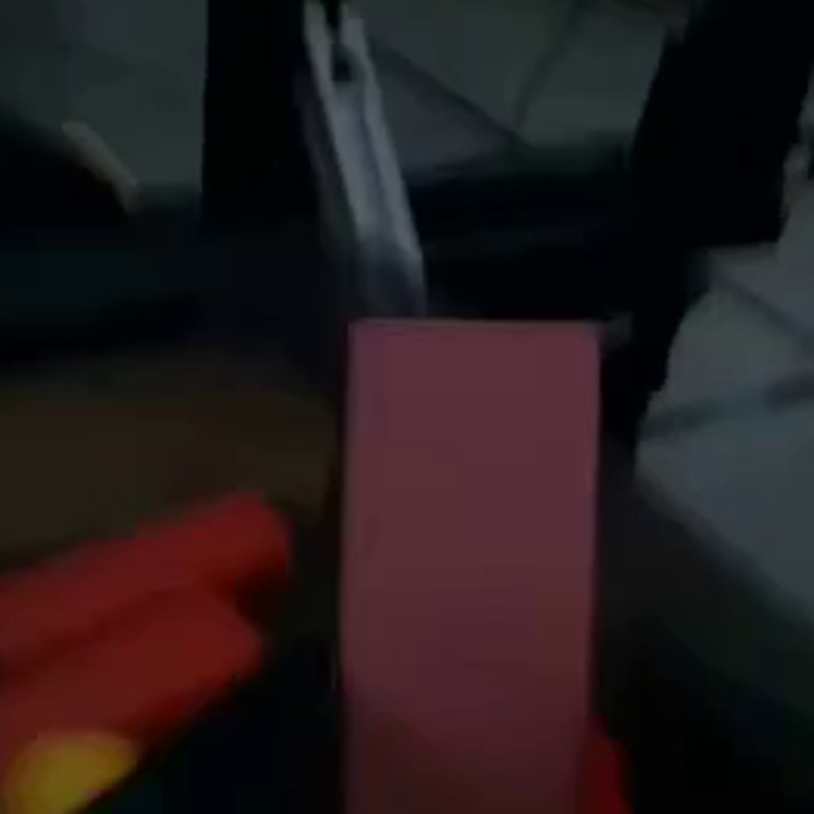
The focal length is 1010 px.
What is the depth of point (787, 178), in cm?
48.8
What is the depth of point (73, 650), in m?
0.189
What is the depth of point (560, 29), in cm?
337.5
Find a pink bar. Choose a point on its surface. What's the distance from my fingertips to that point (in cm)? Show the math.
Where the fingertips would meet: at (485, 689), depth ≈ 11.0 cm
Pink bar: at (473, 660), depth ≈ 9.0 cm
Forward = object depth - fingertip depth = 9.0 - 11.0 = -2.0 cm
Right of the fingertips ≈ -0.3 cm
Down from the fingertips ≈ -0.6 cm
Total distance = √(forward² + right² + down²) = √((-2.0)² + (-0.3)² + (-0.6)²) = 2.1 cm
